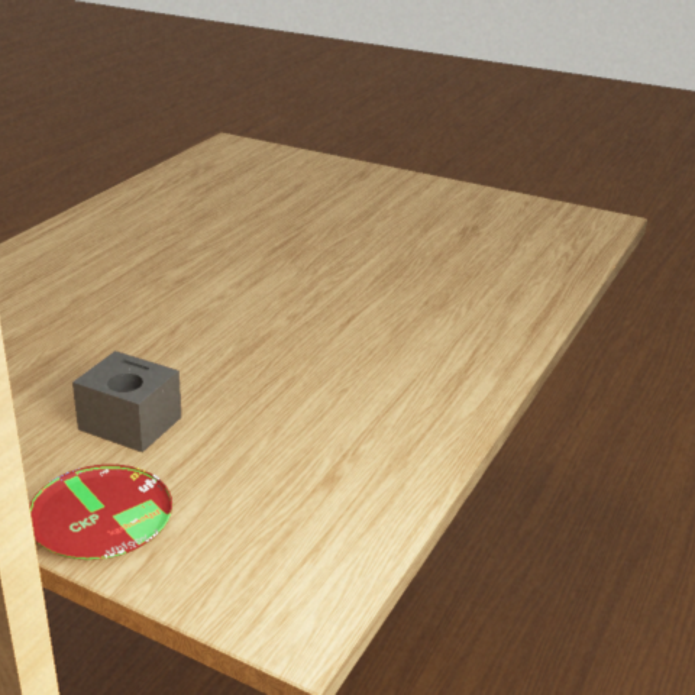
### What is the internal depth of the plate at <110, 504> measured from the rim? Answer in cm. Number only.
0.8

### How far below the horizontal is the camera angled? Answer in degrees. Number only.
31

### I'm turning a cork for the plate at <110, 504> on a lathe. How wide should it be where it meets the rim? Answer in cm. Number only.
14.2

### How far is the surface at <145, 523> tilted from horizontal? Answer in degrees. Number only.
0

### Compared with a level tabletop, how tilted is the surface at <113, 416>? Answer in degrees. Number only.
90

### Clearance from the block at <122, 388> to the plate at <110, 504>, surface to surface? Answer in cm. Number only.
3.7

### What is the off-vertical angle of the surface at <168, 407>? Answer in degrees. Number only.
0

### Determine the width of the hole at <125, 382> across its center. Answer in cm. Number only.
3.9

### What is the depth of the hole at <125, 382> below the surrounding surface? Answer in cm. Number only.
2.0

